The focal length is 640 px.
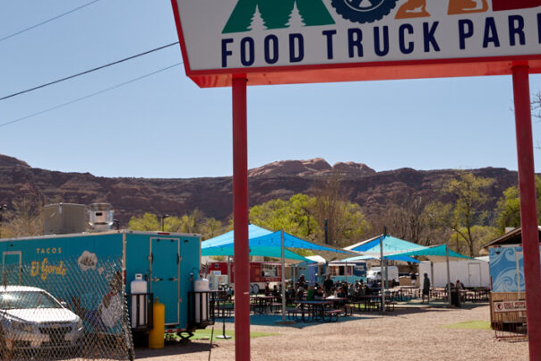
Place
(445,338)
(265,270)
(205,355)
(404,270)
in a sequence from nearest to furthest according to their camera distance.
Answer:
(205,355) → (445,338) → (265,270) → (404,270)

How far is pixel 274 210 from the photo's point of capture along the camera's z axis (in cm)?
6918

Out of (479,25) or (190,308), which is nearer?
(479,25)

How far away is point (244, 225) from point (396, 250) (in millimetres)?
21691

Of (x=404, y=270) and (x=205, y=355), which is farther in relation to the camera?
(x=404, y=270)

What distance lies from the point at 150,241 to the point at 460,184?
186ft

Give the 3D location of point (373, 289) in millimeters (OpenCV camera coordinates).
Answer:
(4789, 5063, 29386)

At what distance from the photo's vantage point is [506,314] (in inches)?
633

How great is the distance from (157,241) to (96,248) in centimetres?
134

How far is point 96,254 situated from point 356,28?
925 centimetres

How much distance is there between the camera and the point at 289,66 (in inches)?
269

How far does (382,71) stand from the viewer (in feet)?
22.2

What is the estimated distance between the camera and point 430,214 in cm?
7542

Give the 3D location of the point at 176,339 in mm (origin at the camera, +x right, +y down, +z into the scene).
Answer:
(-2293, 3909, 15576)

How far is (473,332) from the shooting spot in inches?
640

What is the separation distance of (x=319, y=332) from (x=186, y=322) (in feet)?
12.6

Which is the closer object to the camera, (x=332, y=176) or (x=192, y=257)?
(x=192, y=257)

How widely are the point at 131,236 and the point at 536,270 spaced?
945cm

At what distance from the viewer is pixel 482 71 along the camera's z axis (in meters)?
6.69

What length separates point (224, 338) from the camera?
626 inches

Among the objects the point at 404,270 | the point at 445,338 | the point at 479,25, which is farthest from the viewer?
the point at 404,270

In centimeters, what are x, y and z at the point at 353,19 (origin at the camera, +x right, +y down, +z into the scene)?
(87, -169, 677)

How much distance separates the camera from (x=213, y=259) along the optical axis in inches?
1641
